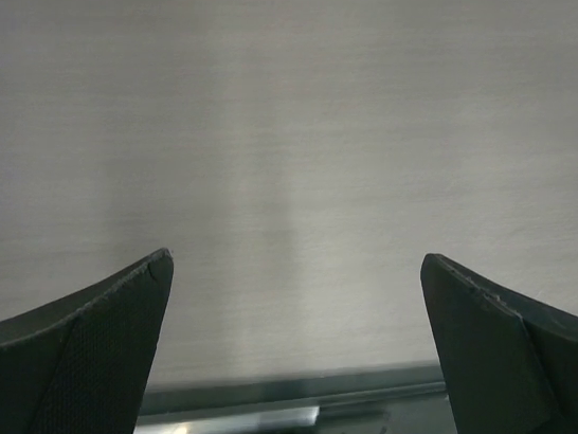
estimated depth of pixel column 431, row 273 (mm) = 137
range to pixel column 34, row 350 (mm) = 73
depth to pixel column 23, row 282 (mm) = 391
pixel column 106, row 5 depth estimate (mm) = 399
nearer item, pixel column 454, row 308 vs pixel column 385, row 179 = pixel column 454, row 308
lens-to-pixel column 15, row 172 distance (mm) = 392
